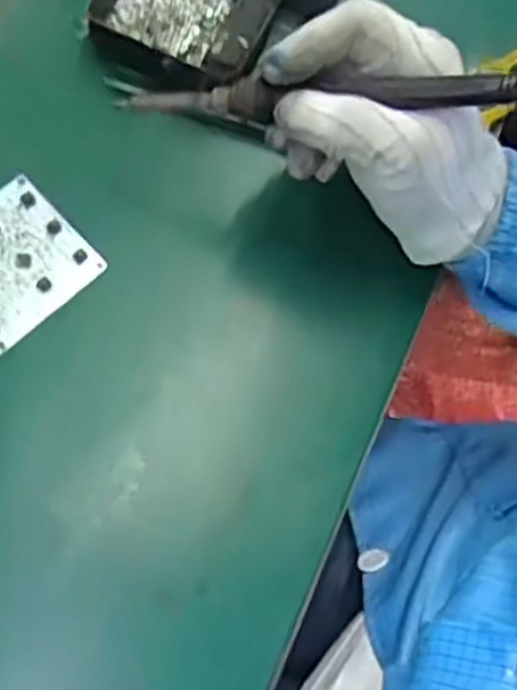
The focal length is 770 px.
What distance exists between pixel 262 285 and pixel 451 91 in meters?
0.171

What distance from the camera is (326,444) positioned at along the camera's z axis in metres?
0.507

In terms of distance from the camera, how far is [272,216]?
437 millimetres

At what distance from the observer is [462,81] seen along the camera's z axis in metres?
0.334

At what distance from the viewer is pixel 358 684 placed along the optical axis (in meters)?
0.420

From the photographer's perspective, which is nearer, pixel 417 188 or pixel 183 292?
pixel 417 188

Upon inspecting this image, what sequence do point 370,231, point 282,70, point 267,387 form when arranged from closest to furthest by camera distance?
point 282,70 < point 370,231 < point 267,387

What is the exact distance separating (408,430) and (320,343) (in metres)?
0.162

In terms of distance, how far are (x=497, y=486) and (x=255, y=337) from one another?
0.579 ft

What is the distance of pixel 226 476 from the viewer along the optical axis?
0.529m

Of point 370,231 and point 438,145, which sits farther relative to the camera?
point 370,231

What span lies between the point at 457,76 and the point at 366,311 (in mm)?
147

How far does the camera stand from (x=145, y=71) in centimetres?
43.1

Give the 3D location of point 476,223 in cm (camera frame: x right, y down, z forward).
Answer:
(9.8, -5.5, 36.7)

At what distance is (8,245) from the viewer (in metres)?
0.383

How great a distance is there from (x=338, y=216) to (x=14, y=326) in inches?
7.00

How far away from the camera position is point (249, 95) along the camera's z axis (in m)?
0.360

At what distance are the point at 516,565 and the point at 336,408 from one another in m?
0.202

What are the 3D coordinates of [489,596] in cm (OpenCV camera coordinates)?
(8.6, 9.5, 30.5)

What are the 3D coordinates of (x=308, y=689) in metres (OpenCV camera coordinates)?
(0.028, 0.198, 0.449)

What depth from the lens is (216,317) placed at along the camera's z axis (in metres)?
0.496

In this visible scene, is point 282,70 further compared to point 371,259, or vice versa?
point 371,259

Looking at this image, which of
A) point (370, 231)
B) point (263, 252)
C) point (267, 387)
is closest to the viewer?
point (370, 231)
